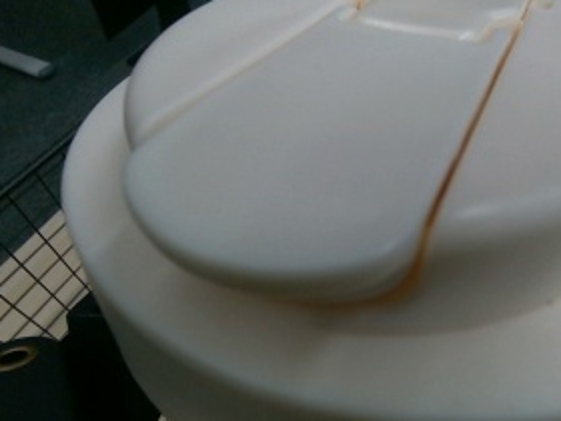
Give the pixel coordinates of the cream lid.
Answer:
(389, 181)

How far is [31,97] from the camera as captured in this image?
4.983 ft

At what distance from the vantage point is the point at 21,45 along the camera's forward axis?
172.6 cm

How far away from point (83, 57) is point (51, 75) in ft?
0.427

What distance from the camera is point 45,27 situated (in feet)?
5.907

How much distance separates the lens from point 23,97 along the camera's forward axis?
4.991 ft

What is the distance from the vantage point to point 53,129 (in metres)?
1.414

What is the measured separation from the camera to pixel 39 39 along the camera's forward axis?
174.6 centimetres

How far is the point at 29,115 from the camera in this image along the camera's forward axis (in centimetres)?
146.1

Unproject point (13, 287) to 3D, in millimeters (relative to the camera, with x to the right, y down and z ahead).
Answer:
(-189, 55, 333)

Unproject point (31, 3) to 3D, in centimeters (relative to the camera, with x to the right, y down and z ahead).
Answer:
(-101.5, -85.2, 193.3)

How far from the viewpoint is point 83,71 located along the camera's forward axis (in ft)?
5.223
